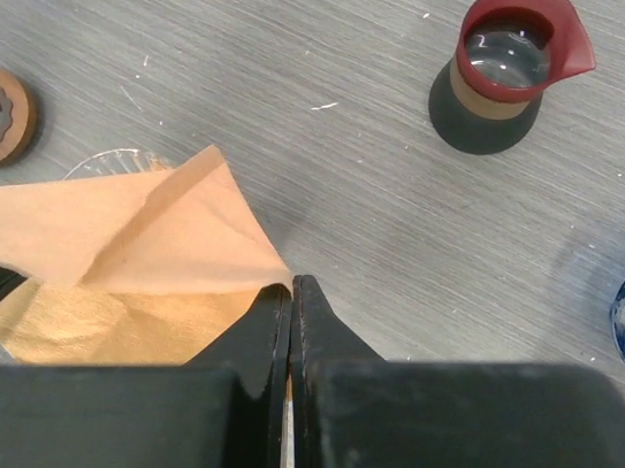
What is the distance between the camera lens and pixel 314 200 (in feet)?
1.48

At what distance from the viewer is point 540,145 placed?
427 mm

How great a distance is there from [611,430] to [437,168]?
1.382 ft

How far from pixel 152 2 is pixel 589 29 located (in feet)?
1.35

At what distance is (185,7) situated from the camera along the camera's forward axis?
0.49 meters

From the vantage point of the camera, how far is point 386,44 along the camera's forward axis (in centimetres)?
45.4

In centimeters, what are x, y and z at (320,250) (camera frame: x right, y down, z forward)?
(0.7, 1.4, 44.5)

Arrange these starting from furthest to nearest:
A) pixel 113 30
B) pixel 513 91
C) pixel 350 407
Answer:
pixel 113 30 → pixel 513 91 → pixel 350 407

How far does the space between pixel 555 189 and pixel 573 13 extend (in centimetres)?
15.8

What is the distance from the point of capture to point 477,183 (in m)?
0.43

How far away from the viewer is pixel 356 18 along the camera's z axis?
46.0 cm

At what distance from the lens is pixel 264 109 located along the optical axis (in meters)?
0.47

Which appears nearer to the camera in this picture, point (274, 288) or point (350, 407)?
point (350, 407)

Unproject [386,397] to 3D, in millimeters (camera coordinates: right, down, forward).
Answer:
(5, 11, 33)

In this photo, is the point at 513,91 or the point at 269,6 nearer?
the point at 513,91

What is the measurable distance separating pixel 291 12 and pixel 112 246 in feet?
1.28

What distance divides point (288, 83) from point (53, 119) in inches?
9.59

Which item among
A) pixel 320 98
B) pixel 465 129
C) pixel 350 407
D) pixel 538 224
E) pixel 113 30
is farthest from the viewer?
pixel 113 30

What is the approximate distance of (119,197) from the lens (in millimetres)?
159

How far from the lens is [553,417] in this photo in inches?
1.28

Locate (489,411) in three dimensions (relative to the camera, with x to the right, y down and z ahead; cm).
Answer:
(1.2, 1.2, 3.3)

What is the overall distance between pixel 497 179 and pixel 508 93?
125 mm

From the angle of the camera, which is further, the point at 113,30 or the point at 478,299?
the point at 113,30
